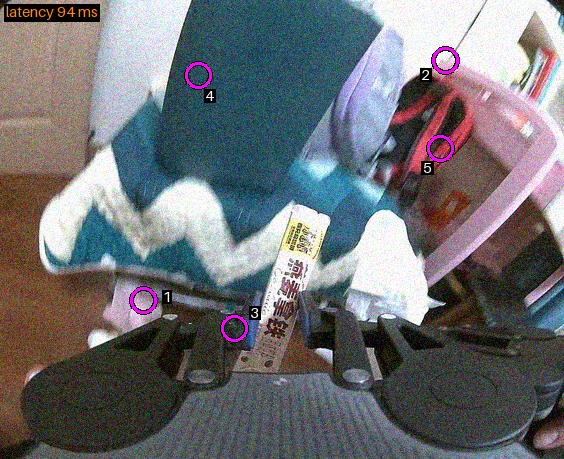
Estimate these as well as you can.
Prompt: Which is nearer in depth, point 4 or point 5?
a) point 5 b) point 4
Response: b)

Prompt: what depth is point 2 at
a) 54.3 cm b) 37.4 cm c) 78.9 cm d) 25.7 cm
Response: a)

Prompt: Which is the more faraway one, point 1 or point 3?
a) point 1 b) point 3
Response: a)

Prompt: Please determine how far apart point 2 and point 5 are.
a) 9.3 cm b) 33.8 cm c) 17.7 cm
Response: b)

